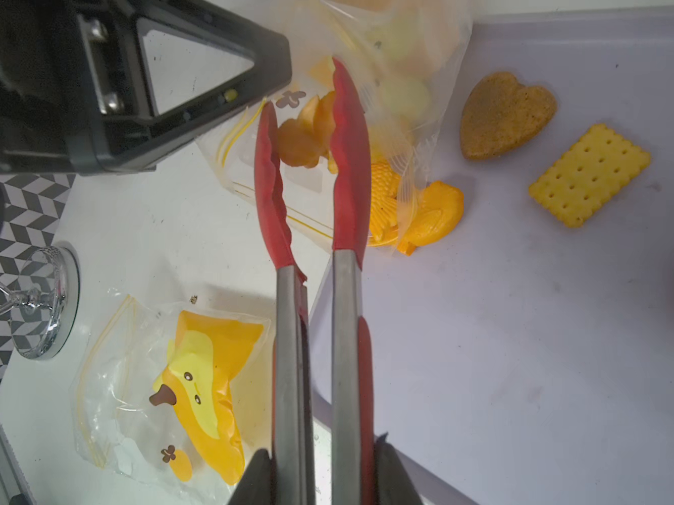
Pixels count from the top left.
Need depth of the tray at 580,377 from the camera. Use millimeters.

190

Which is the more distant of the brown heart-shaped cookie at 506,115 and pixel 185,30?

brown heart-shaped cookie at 506,115

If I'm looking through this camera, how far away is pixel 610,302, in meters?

0.193

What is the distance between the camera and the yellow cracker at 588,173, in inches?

8.0

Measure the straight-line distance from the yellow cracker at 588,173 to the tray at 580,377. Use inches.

4.0

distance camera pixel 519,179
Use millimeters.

222

